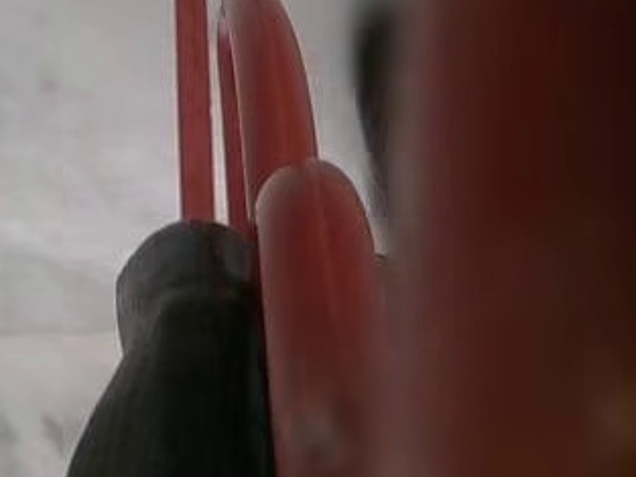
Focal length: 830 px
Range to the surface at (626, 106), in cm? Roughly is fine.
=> 12
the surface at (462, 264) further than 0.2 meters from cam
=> Nope.
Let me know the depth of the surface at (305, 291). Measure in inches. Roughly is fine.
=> 3
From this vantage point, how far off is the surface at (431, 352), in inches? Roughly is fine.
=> 4
